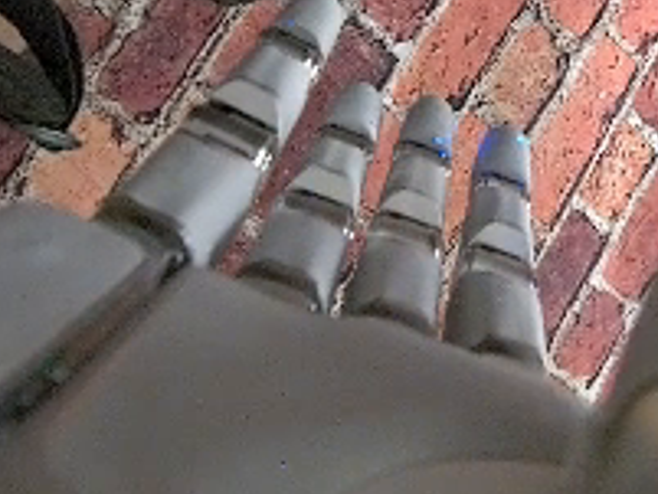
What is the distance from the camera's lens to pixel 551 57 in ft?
2.126

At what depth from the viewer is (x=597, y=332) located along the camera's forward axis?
2.310 feet

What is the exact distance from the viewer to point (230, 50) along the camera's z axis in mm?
639

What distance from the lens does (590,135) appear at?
666mm

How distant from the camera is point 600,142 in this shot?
0.669 meters

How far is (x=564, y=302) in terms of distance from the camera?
0.695 m

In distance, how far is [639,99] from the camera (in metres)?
0.668

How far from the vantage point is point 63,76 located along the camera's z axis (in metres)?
0.355

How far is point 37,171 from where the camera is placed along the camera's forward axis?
64.6 centimetres
